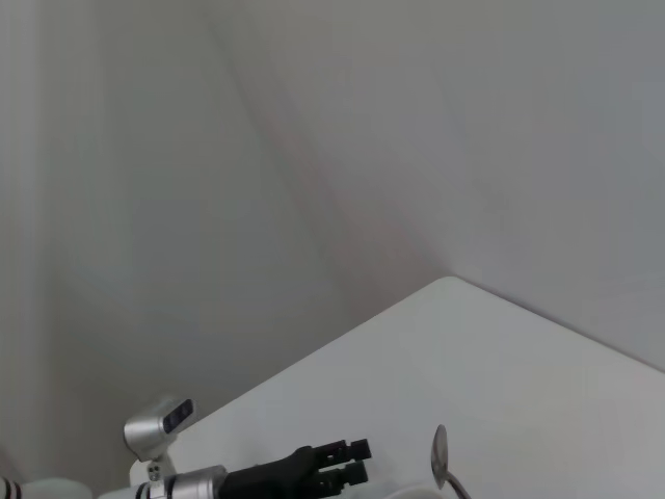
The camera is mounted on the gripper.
Query: The spot at column 402, row 260 is how far from the spot at column 415, row 18? Measure in millimeters. No need to be exact.
Result: 570 millimetres.
Query: Find out if the spot at column 402, row 260 is farther than 500 millimetres from the camera
Result: Yep.
Query: From where this photo was taken, how far away is the spot at column 481, row 73? Measure in millimeters. No need to be exact.
Result: 683 millimetres.
